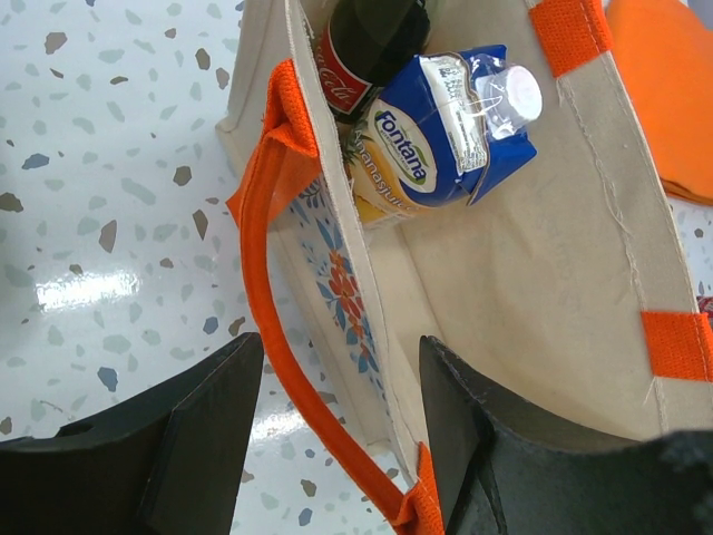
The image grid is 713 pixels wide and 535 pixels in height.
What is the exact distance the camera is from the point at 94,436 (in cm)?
6.6

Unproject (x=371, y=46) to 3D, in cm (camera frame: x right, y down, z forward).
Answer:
(0.4, -12.6, 24.2)

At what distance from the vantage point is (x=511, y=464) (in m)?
0.062

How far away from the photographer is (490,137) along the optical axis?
0.217m

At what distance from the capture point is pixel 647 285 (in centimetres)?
24.3

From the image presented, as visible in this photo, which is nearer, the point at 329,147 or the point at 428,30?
the point at 329,147

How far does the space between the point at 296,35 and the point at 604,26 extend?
153 millimetres

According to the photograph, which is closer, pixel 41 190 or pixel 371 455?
pixel 41 190

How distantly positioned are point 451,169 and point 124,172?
0.965 ft

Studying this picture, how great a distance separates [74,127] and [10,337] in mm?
175

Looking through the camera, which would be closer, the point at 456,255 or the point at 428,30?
the point at 428,30

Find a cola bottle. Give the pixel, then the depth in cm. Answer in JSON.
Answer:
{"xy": [362, 49], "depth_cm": 24.6}

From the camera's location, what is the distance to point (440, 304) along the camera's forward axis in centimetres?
43.1

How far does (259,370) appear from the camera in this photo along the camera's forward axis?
14.6 cm

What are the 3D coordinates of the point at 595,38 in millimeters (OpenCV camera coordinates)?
(115, -115, 213)

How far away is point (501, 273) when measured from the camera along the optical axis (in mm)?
341

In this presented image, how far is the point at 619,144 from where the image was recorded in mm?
228

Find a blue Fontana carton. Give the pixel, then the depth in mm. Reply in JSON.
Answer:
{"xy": [446, 123], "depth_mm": 209}

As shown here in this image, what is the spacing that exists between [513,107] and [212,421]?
0.193m
